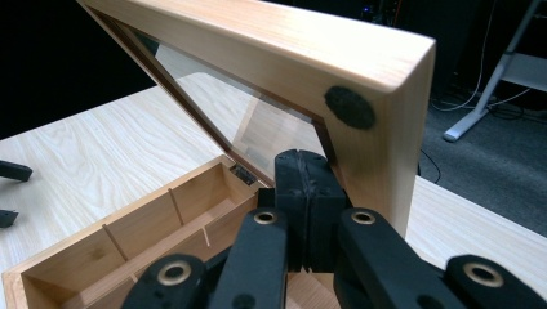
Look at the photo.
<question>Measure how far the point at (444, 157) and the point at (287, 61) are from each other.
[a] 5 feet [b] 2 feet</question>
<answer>[a]</answer>
